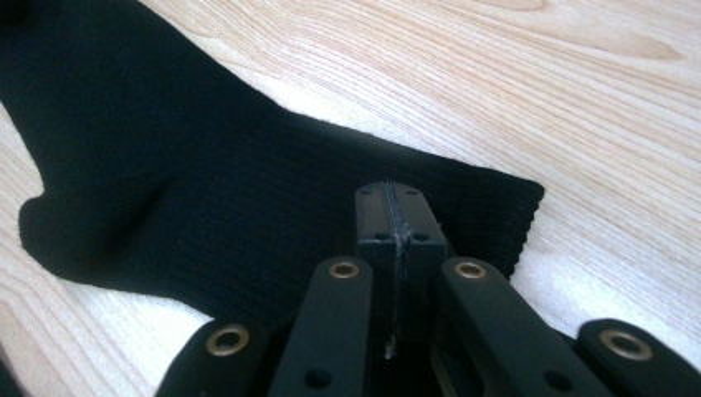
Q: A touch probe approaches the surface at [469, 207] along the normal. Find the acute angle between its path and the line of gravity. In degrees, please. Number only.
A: 24
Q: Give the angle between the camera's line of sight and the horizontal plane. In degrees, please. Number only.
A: 66
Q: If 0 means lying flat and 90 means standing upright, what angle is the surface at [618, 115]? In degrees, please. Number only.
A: 0
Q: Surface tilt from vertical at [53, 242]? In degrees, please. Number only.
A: 84
